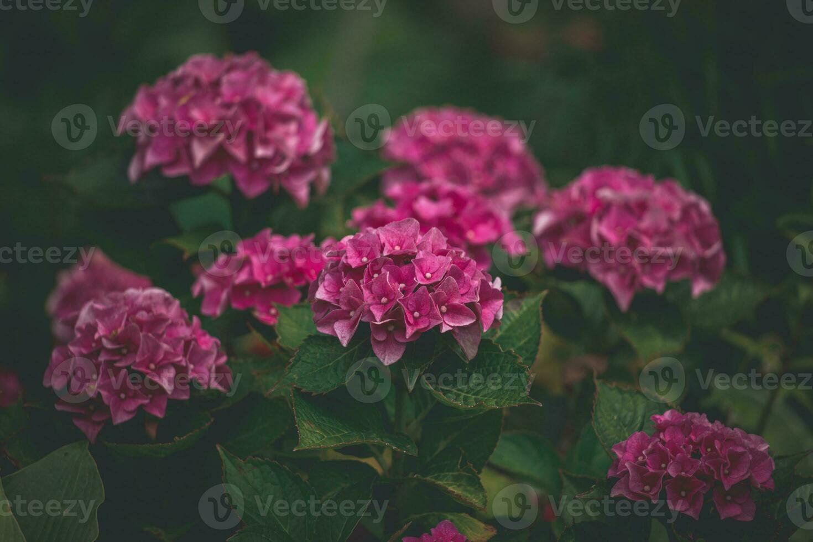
> Depth reading at the green leaf near column 344, row 424? (Unit: millimeters)
789
> Okay, point column 367, row 293 versus point column 123, row 196: which one's closer to the camera?
point column 367, row 293
> Given 1200 mm, is point column 582, row 463 nearer the camera than that? Yes or no?
yes
> how far away is point column 364, row 381 from the camera in this shot
(Unit: millimeters)
825
> Checking: how far is the green leaf near column 344, row 424 from point column 367, row 293? (Unit: millimeters)
107
> Measure point column 364, row 381 to point column 582, row 463, straight line. (Unit: millimeters)
220
